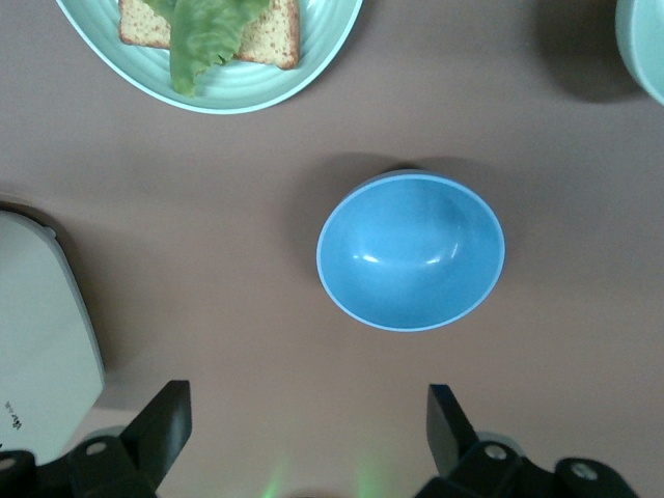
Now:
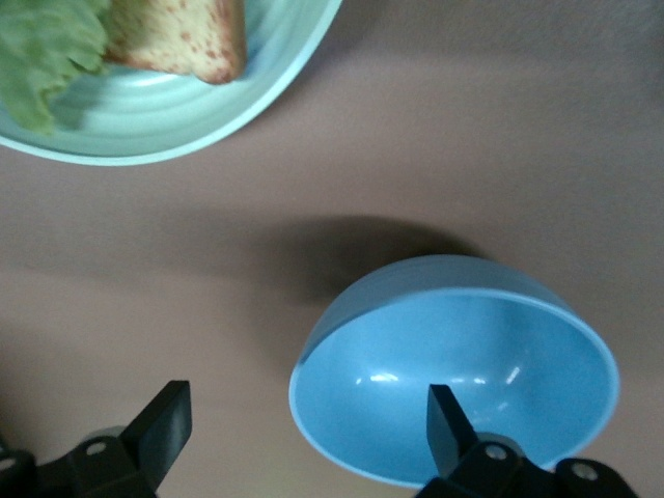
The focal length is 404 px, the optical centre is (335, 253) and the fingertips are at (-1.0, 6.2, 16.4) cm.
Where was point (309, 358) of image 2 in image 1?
[328, 228]
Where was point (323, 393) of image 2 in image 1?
[336, 259]
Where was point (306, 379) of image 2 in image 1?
[327, 246]
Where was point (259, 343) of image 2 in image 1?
[292, 246]
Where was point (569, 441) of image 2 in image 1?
[479, 295]
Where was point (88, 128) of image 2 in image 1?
[208, 95]
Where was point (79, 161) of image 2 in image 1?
[201, 111]
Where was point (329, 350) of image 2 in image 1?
[340, 226]
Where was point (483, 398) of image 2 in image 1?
[436, 272]
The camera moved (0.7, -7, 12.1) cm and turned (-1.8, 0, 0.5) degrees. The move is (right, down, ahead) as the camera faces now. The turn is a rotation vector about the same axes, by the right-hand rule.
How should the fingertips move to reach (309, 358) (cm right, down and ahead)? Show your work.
In image 1: (328, 228)
Lens distortion: small
With the camera's turn undone = (328, 228) rotated by (1.8, 0, -0.5) degrees = (328, 215)
Disparity in y = 215 - 358 = -143 px
Pixels from centre = 215 - 253 = -38 px
Depth = (focal length * move down - pixels from centre * move ahead) / disparity = (404 * (-7) - (-38) * 12.1) / (-143) = (-2828 - (-459.8)) / (-143) = -2368.2 / (-143) = 16.6 cm
Right of the camera = (x - centre x) * depth / focal length = (309 - 335) * 16.6 / 404 = -1.1 cm
Down from the camera = (y - centre y) * depth / focal length = (358 - 253) * 16.6 / 404 = 4.3 cm
Offset = (right, down, depth) - fingertips = (-1.1, 4.3, 16.6) - (-1.0, 6.2, 16.4) = (-0.1, -1.9, 0.2) cm
Would closing now pinch that exact spot? no
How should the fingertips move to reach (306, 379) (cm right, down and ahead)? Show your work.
In image 1: (327, 246)
Lens distortion: small
With the camera's turn undone = (327, 246) rotated by (1.8, 0, -0.5) degrees = (327, 233)
Disparity in y = 233 - 379 = -146 px
Pixels from centre = 233 - 253 = -20 px
Depth = (focal length * move down - pixels from centre * move ahead) / disparity = (404 * (-7) - (-20) * 12.1) / (-146) = (-2828 - (-242)) / (-146) = -2586 / (-146) = 17.7 cm
Right of the camera = (x - centre x) * depth / focal length = (306 - 335) * 17.7 / 404 = -1.3 cm
Down from the camera = (y - centre y) * depth / focal length = (379 - 253) * 17.7 / 404 = 5.5 cm
Offset = (right, down, depth) - fingertips = (-1.3, 5.5, 17.7) - (-1.0, 6.2, 16.4) = (-0.3, -0.7, 1.3) cm
Would closing now pinch that exact spot? maybe
